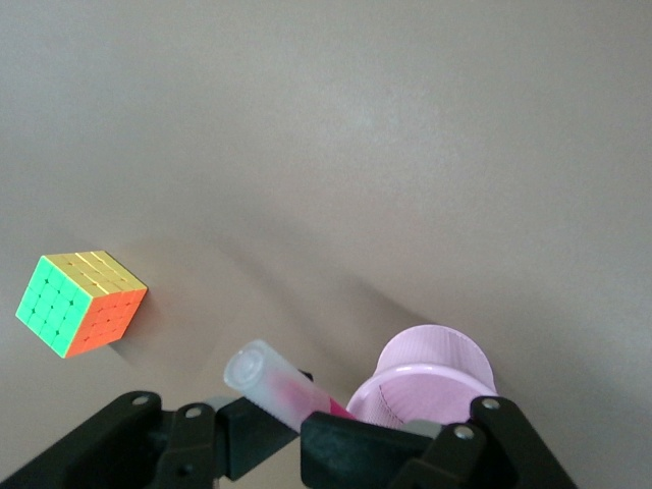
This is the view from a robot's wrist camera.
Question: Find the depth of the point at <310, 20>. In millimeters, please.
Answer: 295 mm.

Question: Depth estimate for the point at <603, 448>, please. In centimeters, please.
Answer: 25.7 cm.

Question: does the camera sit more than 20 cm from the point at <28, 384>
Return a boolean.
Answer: True

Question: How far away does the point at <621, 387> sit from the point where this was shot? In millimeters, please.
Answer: 252 mm.

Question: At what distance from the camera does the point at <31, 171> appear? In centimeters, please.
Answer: 38.0 cm.

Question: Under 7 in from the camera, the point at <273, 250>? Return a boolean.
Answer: False

